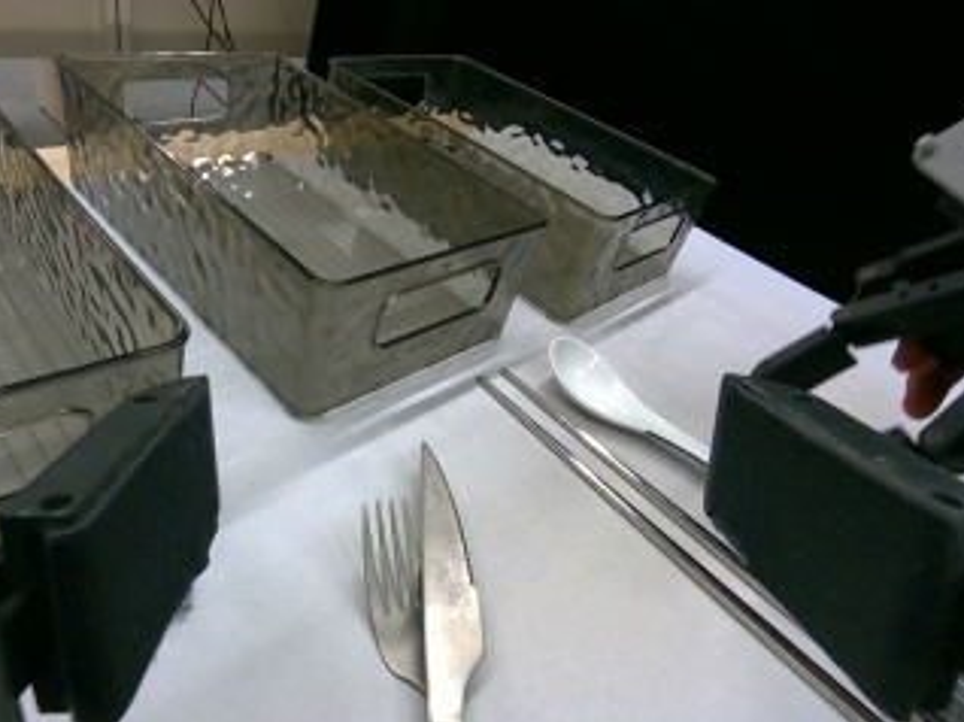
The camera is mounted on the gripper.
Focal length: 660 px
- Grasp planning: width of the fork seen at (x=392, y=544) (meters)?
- 0.02 m.
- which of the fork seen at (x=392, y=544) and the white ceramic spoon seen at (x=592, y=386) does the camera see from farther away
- The white ceramic spoon.
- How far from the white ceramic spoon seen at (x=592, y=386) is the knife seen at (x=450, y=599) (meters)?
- 0.16 m.
